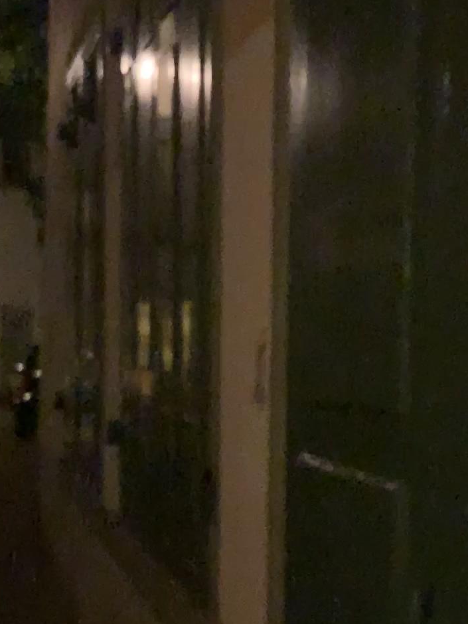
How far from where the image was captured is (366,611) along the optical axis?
1.62 m

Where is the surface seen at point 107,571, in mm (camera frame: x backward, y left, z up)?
(-4400, 518, -1064)

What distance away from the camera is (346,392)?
174cm

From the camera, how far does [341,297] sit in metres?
1.76

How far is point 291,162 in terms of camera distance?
205 centimetres

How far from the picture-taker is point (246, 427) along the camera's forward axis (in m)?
2.30

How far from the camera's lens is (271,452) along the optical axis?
7.12 feet

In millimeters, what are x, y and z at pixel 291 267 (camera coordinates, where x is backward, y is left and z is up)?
(-2030, -109, 83)

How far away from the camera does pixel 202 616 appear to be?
108 inches

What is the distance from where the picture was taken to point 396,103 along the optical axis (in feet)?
5.14

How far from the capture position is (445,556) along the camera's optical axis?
1.36 meters
